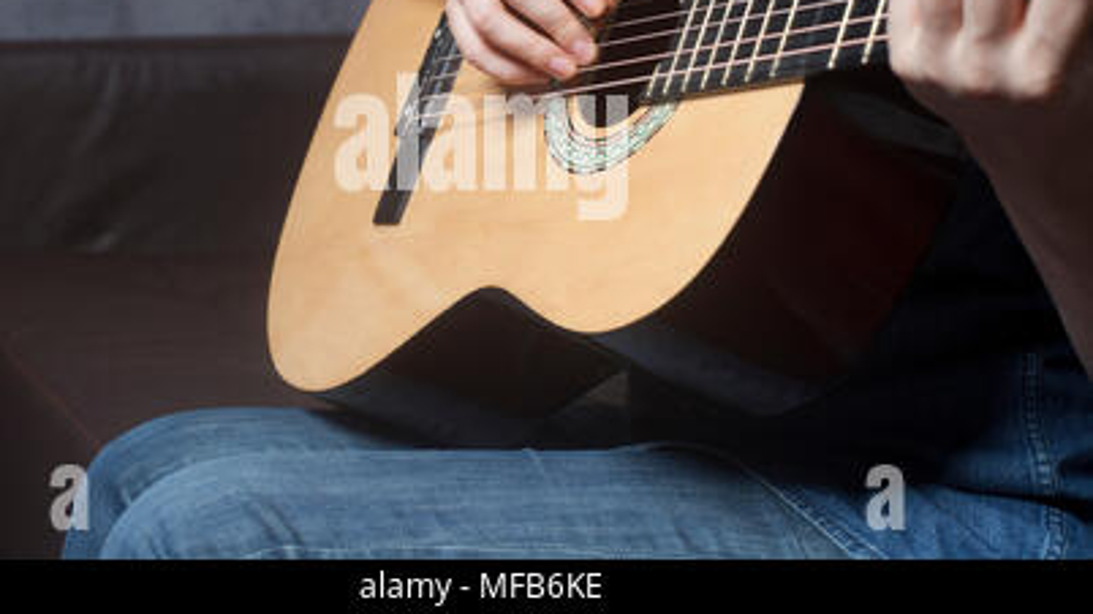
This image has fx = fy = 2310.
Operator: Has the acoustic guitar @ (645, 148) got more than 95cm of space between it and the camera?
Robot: yep
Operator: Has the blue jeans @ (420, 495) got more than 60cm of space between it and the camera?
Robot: yep
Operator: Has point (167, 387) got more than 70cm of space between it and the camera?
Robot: yep
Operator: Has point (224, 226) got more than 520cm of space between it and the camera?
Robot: nope
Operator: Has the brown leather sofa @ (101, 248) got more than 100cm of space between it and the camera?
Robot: yep
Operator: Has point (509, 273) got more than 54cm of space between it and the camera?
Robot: yep
